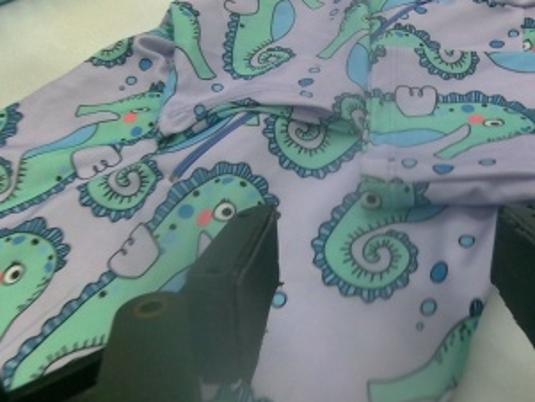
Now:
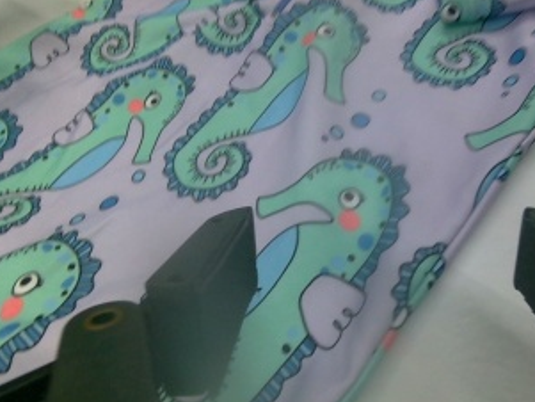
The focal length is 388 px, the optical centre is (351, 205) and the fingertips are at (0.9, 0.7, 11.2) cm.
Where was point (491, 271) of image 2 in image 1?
out of view
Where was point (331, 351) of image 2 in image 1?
out of view
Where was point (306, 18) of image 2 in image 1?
[206, 189]
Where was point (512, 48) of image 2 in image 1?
[435, 257]
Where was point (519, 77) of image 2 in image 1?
[438, 305]
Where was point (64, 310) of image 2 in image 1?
out of view
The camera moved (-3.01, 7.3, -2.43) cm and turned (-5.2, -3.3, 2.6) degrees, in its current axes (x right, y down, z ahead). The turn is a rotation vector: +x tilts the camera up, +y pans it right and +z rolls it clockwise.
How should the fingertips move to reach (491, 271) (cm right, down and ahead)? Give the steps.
Same point in image 1: out of view, so can't triangulate
Depth ≈ 12.8 cm
Right of the camera = (x - centre x) * depth / focal length = (491 - 351) * 12.8 / 388 = 4.6 cm
Down from the camera = (y - centre y) * depth / focal length = (271 - 205) * 12.8 / 388 = 2.2 cm
From the fingertips = (right, down, depth) - fingertips = (4.6, 2.2, 12.8) - (0.9, 0.7, 11.2) = (3.7, 1.5, 1.6) cm
Between the fingers? no
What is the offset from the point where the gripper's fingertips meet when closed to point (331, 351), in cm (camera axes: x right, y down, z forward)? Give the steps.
Same point in image 1: out of view, so can't triangulate
Depth ≈ 12.0 cm
Right of the camera = (x - centre x) * depth / focal length = (331 - 351) * 12.0 / 388 = -0.6 cm
Down from the camera = (y - centre y) * depth / focal length = (351 - 205) * 12.0 / 388 = 4.5 cm
From the fingertips = (right, down, depth) - fingertips = (-0.6, 4.5, 12.0) - (0.9, 0.7, 11.2) = (-1.5, 3.8, 0.8) cm
Between the fingers? no
